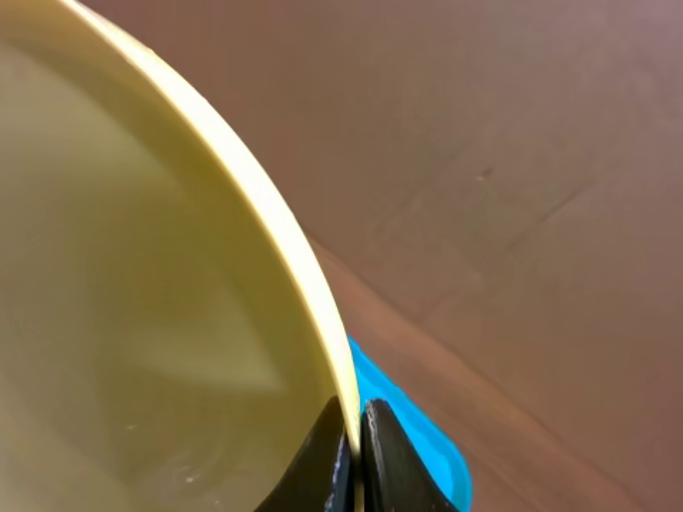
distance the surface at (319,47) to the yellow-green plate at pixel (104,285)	52 centimetres
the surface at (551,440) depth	72 centimetres
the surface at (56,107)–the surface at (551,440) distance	81 centimetres
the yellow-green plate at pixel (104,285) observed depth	11 centimetres
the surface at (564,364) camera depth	68 centimetres
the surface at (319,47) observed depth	55 centimetres
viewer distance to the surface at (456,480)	53 centimetres
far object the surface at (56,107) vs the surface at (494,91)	The surface at (494,91)
